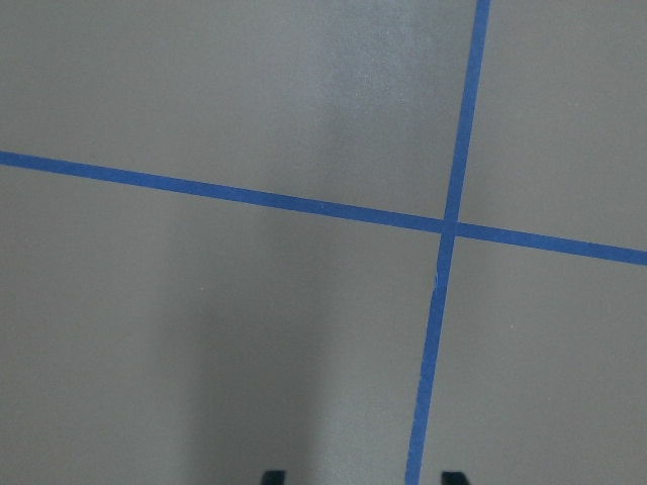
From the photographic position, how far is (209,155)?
14.13 inches

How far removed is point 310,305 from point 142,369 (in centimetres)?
13.6

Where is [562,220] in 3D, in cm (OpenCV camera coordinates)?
(17.9, -1.5, 34.9)

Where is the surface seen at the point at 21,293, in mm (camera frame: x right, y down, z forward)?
(-231, 40, 356)

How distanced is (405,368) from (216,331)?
0.144 m

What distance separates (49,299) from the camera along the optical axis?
355 millimetres

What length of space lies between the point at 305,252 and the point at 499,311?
15.1 centimetres

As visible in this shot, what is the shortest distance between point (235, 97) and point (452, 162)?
0.174 metres

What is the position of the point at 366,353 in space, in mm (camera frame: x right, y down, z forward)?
(32, 84, 347)

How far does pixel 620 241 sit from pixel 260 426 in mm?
301

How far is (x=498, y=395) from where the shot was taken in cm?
34.3

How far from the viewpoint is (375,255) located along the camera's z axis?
1.153ft

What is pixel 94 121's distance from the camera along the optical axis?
36.3cm

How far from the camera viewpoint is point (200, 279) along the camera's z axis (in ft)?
1.161

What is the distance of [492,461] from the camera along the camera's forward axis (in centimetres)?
34.1

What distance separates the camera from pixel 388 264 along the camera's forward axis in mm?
351

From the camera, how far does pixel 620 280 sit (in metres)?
0.346

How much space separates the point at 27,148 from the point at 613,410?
0.486 m
